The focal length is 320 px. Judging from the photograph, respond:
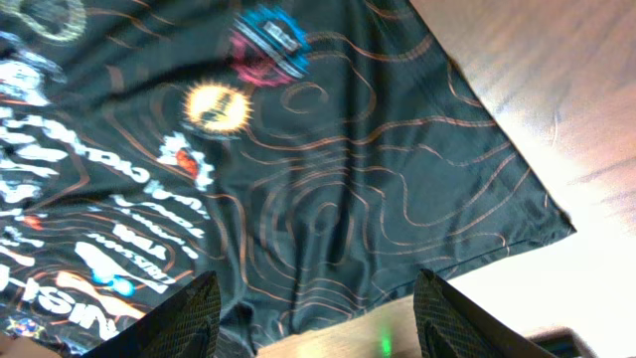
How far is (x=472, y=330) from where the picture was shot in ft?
0.20

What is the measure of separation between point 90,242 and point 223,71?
0.24 meters

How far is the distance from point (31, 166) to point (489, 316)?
0.33 metres

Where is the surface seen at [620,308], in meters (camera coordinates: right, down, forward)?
(0.246, 0.105, 0.258)

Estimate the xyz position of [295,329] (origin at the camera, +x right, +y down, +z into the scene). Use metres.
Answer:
(-0.021, 0.166, 0.351)

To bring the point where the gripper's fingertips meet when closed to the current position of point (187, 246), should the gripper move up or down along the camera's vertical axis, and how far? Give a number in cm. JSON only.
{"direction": "down", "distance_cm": 2.7}

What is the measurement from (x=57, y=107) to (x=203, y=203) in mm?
117

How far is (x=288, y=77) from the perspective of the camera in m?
0.18

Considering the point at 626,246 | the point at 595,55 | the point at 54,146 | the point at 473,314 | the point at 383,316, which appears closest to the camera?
the point at 473,314

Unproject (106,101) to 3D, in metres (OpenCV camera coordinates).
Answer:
(-0.137, -0.050, 0.210)

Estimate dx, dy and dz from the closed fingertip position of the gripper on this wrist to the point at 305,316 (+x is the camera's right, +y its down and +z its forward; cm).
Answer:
(-1.0, 10.8, 23.7)

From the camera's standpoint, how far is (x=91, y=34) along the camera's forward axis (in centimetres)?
18.4

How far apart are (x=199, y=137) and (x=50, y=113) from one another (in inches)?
4.28

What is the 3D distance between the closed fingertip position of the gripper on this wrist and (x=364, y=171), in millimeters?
130

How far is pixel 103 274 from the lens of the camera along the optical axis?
0.34m

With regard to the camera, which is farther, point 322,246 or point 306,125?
point 322,246

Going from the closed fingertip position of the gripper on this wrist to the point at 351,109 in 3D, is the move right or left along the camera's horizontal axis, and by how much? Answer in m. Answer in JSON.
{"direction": "right", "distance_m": 0.021}

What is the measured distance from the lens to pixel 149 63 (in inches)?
7.48

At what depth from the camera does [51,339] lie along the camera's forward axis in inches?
18.43

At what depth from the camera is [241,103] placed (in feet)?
0.65

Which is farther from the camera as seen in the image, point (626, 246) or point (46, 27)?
point (626, 246)

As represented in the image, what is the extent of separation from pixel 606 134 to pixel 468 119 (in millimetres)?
75

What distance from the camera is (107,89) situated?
204 mm

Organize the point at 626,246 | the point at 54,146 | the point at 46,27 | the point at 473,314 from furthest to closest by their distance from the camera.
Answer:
the point at 54,146 → the point at 626,246 → the point at 46,27 → the point at 473,314

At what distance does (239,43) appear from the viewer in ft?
0.58

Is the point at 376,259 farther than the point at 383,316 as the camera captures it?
No

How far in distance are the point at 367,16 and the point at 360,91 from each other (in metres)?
0.04
